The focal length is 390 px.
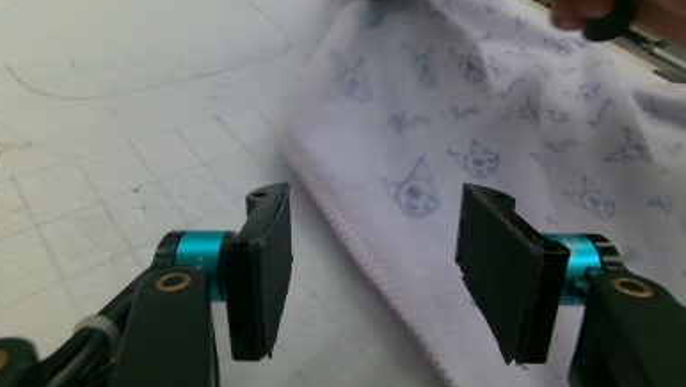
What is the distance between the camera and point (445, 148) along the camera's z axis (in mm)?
197

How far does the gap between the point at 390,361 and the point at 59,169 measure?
13.5cm

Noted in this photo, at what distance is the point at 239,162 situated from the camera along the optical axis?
0.535ft

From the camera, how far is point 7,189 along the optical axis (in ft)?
0.420

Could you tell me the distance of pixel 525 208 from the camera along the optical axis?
184 millimetres

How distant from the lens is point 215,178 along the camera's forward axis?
0.505 ft

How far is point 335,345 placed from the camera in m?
0.121

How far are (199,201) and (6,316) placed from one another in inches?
2.52

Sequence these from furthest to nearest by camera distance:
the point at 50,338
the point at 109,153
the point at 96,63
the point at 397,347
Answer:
the point at 96,63 > the point at 109,153 > the point at 397,347 > the point at 50,338

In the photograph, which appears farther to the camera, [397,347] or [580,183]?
[580,183]

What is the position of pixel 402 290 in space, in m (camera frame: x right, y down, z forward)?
(0.021, 0.035, 0.138)

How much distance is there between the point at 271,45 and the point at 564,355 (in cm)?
21.4

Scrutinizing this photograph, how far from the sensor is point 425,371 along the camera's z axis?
0.404 ft

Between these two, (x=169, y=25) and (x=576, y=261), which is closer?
(x=576, y=261)

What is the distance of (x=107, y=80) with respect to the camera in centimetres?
17.6

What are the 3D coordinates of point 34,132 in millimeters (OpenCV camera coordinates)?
(-119, -24, 147)

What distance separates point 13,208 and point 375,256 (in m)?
0.122
